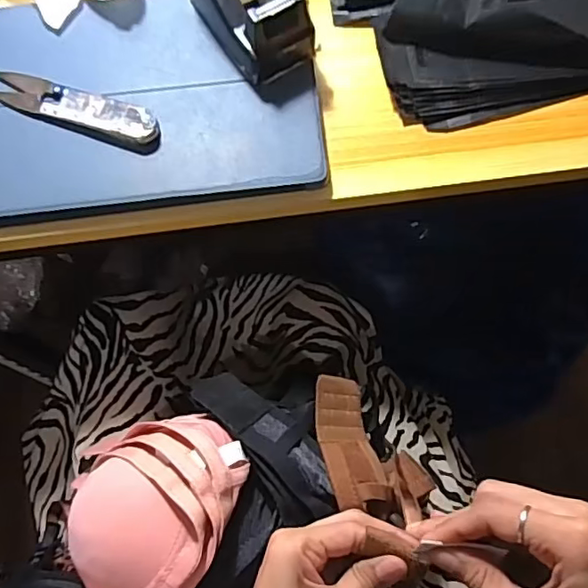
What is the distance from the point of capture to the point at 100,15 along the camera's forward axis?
438mm

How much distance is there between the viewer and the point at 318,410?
39.3 centimetres

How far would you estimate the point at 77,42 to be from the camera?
1.412 feet

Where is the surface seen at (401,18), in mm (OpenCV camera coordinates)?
(71, -177, 418)

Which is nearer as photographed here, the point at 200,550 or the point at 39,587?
the point at 200,550

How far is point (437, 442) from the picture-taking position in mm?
542

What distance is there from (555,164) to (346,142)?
141mm

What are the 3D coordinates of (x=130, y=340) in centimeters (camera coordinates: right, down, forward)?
(-15.2, 4.7, 52.3)

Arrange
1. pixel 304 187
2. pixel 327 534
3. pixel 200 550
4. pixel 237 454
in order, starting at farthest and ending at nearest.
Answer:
pixel 304 187
pixel 237 454
pixel 200 550
pixel 327 534

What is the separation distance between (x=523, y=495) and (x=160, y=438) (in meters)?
0.232

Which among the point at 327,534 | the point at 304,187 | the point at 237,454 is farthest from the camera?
the point at 304,187

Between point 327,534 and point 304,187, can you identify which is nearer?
point 327,534

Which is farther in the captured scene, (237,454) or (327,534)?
(237,454)

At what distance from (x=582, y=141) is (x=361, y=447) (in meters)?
0.257

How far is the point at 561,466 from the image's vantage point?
3.373ft

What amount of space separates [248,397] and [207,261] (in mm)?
724

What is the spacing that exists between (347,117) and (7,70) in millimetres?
236

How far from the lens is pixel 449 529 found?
0.878 feet

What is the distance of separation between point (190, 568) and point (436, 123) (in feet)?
1.110

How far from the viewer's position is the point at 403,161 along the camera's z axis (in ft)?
1.350

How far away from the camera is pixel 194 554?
32.3 cm

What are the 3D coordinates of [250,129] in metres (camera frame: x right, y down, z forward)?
(-0.030, -0.105, 0.408)

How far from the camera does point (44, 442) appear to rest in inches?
21.86
